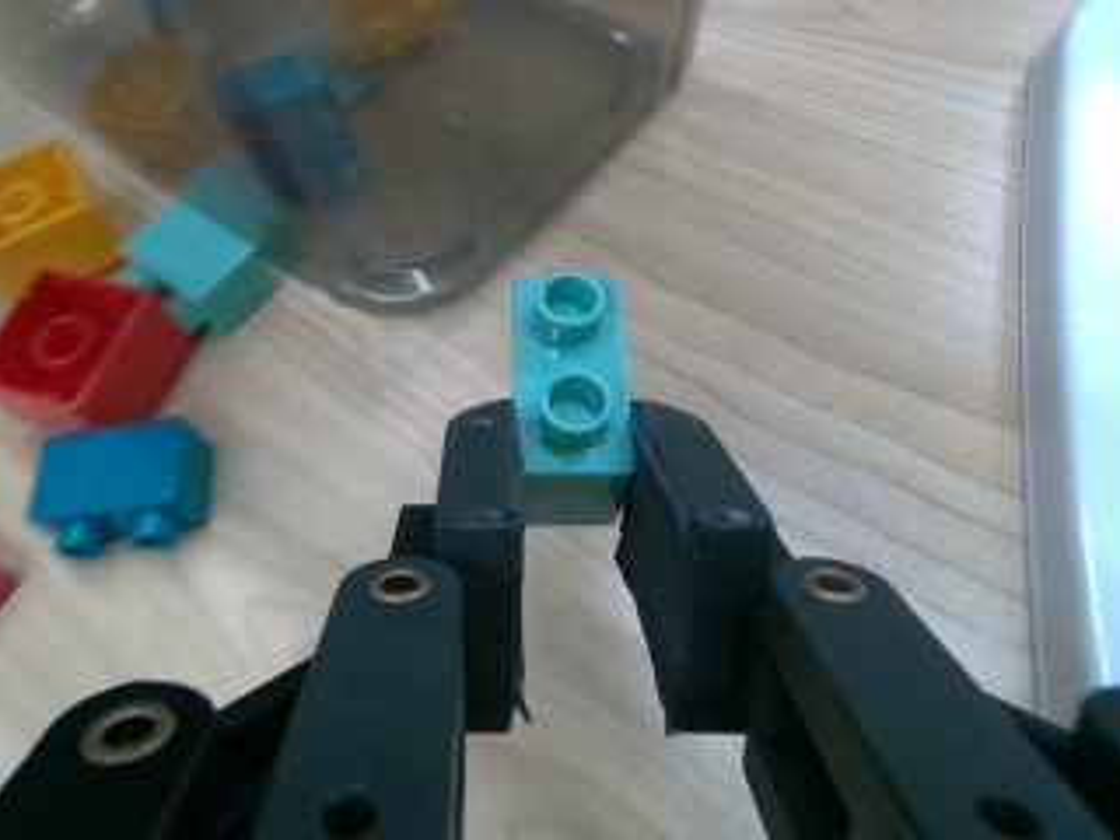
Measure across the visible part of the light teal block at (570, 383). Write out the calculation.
Real size ≈ 3.8 cm
Endpoints: (563, 271), (580, 522)
Size in pixels = √((580 − 563)² + (522 − 271)²) = 252 px
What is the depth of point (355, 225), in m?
0.149
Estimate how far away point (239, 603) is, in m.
0.152
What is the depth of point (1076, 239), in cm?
15.8
